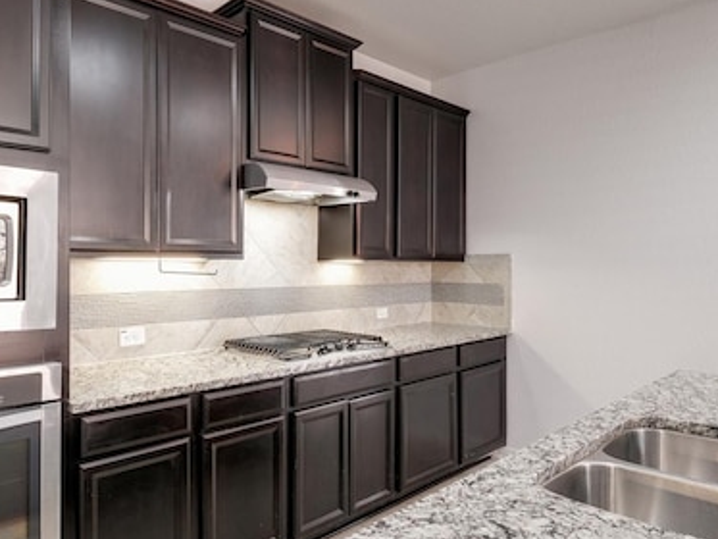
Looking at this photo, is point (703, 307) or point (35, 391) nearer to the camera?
point (35, 391)

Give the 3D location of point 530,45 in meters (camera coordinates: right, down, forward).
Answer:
(1.14, -1.52, 3.71)

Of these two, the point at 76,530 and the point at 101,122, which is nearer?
the point at 76,530

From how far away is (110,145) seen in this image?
2.11m

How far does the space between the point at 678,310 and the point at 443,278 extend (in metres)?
1.59

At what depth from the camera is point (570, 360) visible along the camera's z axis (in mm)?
3681

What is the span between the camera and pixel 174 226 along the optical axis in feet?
7.67

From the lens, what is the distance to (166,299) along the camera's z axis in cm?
263

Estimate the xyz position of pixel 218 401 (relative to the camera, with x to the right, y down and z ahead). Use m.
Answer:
(-0.59, 0.55, 2.16)

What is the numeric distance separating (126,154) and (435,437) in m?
2.44

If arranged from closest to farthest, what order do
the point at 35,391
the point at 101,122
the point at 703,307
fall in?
the point at 35,391 → the point at 101,122 → the point at 703,307

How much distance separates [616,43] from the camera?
3476mm

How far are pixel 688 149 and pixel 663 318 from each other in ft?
3.23

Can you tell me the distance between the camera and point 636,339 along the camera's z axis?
342 centimetres

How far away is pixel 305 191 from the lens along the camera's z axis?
2746 mm

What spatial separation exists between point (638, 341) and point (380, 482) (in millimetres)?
1786

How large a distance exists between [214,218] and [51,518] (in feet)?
4.56

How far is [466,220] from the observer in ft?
13.7

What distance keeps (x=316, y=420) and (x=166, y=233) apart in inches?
45.3

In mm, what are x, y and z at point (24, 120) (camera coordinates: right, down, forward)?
(-1098, -488, 1624)

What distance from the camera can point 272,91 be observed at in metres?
2.72

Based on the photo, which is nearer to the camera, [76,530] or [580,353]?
[76,530]

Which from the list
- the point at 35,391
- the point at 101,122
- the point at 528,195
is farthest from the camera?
the point at 528,195
